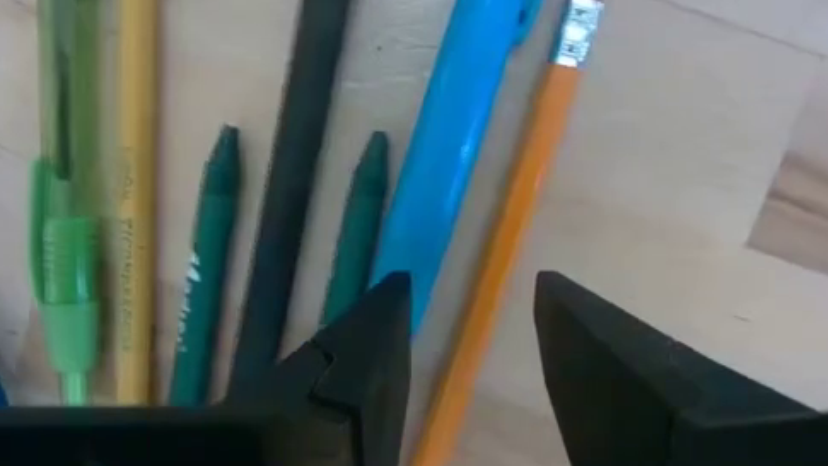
Query: Sideways adjustment for the orange pencil at (540, 144)? Answer in a sentence.
Result: It's 15 millimeters to the right.
Query: Give me the side offset to the green pen at (65, 226), measured from the fingertips. Tell me briefly.
Result: From here, 90 millimeters to the left.
Query: Does the TCP fall short of the green pen at (65, 226) after 43 millimeters along its heading?
Result: no
Query: Report the depth value at the orange pencil at (540, 144). Answer in a sentence.
Result: Its depth is about 119 millimeters.
